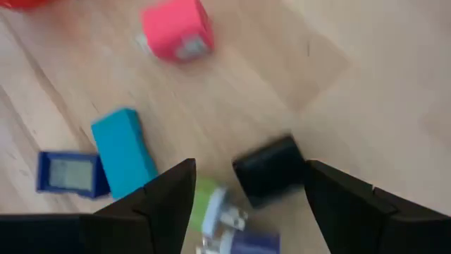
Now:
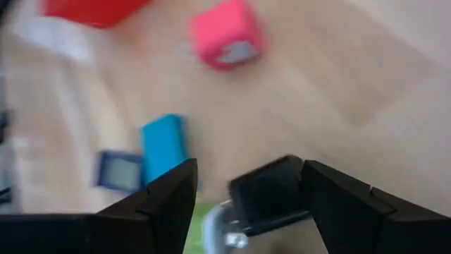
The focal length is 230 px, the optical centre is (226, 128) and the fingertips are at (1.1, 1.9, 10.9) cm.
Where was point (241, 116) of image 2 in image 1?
[198, 108]
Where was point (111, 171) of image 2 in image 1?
[55, 173]
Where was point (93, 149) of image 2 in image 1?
[26, 151]
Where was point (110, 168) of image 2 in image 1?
[54, 170]
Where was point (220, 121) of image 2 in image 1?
[177, 113]
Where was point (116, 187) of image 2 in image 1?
[65, 189]
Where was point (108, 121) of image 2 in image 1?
[40, 118]
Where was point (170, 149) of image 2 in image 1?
[128, 144]
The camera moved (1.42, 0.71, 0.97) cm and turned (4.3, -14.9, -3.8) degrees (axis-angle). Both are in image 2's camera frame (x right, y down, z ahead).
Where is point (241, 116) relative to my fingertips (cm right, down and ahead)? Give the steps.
In image 1: (198, 108)
Lens distortion: small
With the camera's turn undone = (198, 108) rotated by (-4.3, 14.9, 3.8) degrees = (259, 126)
Shift in x = 259 − 241 = 18 px
Pixels from centre = 259 − 226 = 33 px
Depth = (focal length × move right − pixels from centre × move ahead) / shift = (230 × 1.42 − 33 × 0.97) / 18 = (326.6 − 32.01) / 18 = 294.59 / 18 = 16.4 cm
Right of the camera = (x − centre x) × depth / focal length = (241 − 226) × 16.4 / 230 = 1.1 cm
Down from the camera = (y − centre y) × depth / focal length = (116 − 128) × 16.4 / 230 = -0.9 cm
Offset = (right, down, depth) − fingertips = (1.1, -0.9, 16.4) − (1.1, 1.9, 10.9) = (0.0, -2.8, 5.5) cm
If I closed now, would that point be between the fingertips? no
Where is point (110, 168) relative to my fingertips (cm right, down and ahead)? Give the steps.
In image 1: (54, 170)
Lens distortion: small
With the camera's turn undone = (54, 170) rotated by (-4.3, 14.9, 3.8) degrees = (130, 173)
Shift in x = 130 − 110 = 20 px
Pixels from centre = 130 − 226 = -96 px
Depth = (focal length × move right − pixels from centre × move ahead) / shift = (230 × 1.42 − (-96) × 0.97) / 20 = (326.6 − (-93.12)) / 20 = 419.72 / 20 = 21.0 cm
Right of the camera = (x − centre x) × depth / focal length = (110 − 226) × 21.0 / 230 = -10.6 cm
Down from the camera = (y − centre y) × depth / focal length = (168 − 128) × 21.0 / 230 = 3.7 cm
Offset = (right, down, depth) − fingertips = (-10.6, 3.7, 21.0) − (1.1, 1.9, 10.9) = (-11.7, 1.8, 10.1) cm
If I closed now, would that point be between the fingertips? no
